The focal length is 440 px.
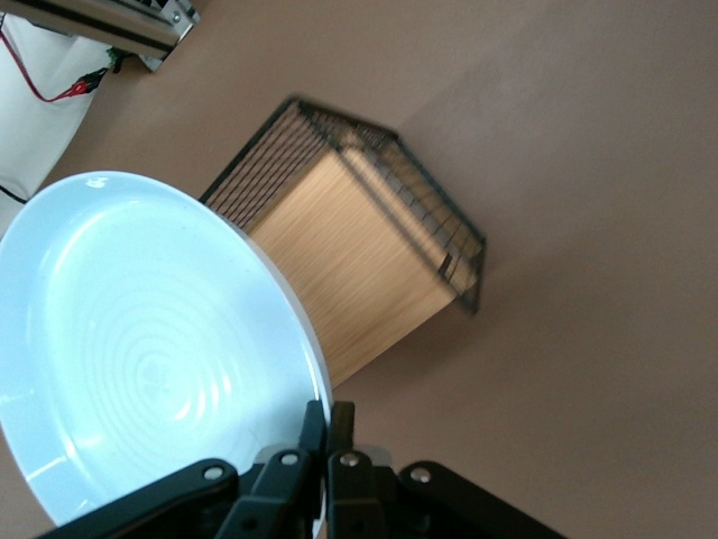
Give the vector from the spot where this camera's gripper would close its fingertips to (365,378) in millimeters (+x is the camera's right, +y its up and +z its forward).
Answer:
(15, -77, 390)

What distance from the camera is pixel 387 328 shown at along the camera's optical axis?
1.119 ft

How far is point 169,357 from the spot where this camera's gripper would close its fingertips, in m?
0.093

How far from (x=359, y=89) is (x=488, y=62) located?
136 millimetres

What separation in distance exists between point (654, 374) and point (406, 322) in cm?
30.4

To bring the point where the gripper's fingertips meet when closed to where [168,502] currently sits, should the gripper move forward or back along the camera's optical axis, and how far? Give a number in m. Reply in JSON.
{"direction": "back", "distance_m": 0.064}

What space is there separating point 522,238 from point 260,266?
0.366 metres

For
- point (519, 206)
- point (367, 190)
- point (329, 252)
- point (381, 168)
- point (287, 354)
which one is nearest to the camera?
point (287, 354)

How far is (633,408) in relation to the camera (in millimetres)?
465

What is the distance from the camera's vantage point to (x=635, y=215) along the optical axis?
0.422m

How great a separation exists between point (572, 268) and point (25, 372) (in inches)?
18.10

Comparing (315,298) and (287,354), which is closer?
(287,354)

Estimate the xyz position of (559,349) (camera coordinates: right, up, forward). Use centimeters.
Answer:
(21.6, -8.6, 47.4)

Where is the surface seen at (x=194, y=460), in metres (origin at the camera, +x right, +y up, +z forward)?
(-0.081, -0.092, 0.208)

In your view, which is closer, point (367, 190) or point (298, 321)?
point (298, 321)

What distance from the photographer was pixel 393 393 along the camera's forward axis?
546mm

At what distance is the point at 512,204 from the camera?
1.490 ft

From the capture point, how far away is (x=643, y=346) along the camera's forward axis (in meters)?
0.448

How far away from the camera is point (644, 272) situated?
43.2 cm

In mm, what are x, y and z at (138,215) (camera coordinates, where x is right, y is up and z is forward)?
(-98, 25, 190)

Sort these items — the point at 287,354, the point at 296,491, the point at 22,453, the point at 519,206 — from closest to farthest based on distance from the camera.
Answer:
the point at 296,491 < the point at 287,354 < the point at 22,453 < the point at 519,206

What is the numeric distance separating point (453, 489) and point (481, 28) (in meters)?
0.443

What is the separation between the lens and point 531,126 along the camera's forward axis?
1.416 ft

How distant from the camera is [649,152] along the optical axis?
1.334ft

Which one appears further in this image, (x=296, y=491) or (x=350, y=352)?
(x=350, y=352)

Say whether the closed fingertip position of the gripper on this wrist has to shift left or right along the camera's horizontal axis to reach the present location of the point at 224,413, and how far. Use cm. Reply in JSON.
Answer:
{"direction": "left", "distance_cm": 5.3}

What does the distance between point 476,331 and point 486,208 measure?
0.141 metres
